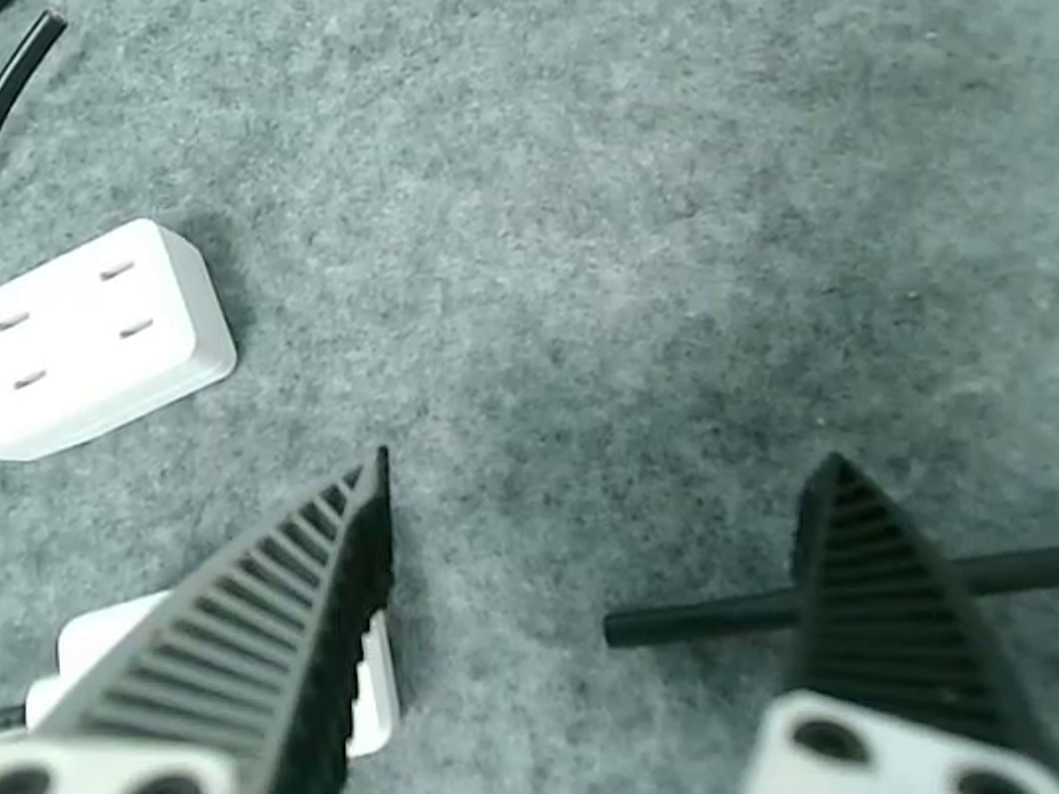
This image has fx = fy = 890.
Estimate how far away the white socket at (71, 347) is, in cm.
16.4
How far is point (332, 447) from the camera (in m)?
0.167
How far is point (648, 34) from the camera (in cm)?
17.2
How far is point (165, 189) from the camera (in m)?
0.188
